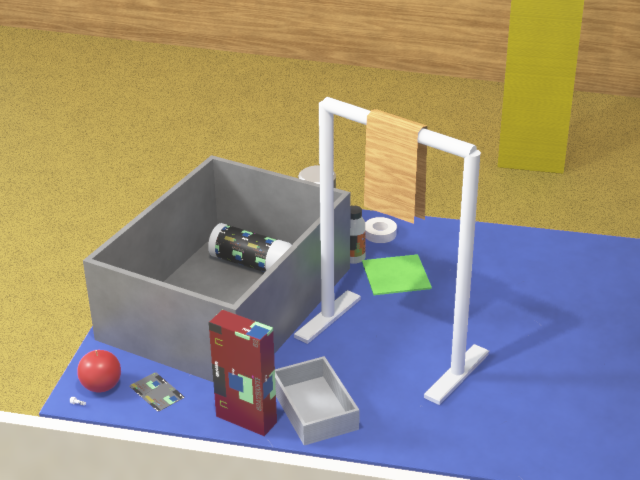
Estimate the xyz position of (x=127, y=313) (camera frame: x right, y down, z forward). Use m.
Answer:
(-0.325, 0.124, 1.985)

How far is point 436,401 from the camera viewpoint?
1.912m

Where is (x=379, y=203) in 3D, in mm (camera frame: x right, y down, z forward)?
(95, -58, 1874)

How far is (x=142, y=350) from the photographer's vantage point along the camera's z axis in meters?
2.015

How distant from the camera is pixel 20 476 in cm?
173.1

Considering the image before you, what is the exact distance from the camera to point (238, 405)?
1852 millimetres

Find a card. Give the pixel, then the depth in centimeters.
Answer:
[156,391], 194.9 centimeters

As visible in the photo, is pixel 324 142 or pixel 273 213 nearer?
pixel 324 142

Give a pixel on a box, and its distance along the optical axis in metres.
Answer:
[243, 372], 1.805 metres

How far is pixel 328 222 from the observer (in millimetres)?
1981

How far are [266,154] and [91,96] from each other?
827 millimetres

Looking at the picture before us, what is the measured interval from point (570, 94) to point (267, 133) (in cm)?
109.0

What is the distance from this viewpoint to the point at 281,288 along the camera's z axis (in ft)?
6.511

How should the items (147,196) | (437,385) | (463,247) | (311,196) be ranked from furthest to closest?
(147,196) → (311,196) → (437,385) → (463,247)

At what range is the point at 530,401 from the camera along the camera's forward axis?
1919 mm

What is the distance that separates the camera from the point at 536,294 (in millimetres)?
2163

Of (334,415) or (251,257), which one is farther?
(251,257)

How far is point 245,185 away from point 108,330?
404mm

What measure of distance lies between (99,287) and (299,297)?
34.5cm
